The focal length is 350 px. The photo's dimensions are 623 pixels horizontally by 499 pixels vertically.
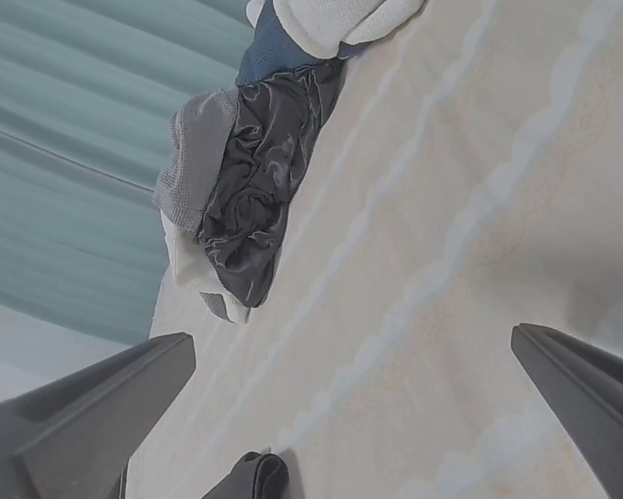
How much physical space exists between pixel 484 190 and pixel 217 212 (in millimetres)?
267

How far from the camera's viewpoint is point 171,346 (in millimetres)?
93

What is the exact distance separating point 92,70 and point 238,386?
1.61 m

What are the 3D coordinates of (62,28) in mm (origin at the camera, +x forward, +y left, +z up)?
(1165, 1130, 881)

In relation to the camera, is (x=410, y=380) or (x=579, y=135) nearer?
(x=579, y=135)

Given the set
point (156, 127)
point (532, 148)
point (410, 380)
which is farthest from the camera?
point (156, 127)

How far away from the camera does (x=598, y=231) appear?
0.09 m

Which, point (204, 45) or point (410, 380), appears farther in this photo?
point (204, 45)

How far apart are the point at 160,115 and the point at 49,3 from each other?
72.9 centimetres

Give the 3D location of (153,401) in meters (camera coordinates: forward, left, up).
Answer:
(0.084, 0.039, -0.039)

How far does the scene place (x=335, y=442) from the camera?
0.20 m

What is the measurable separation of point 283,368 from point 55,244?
2.30 metres

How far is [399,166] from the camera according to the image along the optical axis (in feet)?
0.68

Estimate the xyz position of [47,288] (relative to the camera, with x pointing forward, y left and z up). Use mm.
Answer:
(2211, 1842, -358)

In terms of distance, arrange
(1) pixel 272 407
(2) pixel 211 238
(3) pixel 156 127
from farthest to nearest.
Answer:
(3) pixel 156 127
(2) pixel 211 238
(1) pixel 272 407

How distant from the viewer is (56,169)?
163.4 cm

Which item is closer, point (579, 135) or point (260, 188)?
point (579, 135)

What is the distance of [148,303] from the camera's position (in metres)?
2.45

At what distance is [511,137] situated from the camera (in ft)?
0.43

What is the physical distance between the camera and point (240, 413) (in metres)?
0.34

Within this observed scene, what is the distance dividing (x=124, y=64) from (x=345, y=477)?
5.590 ft

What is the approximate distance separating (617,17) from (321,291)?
0.23 m

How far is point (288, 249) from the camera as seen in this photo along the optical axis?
1.108ft
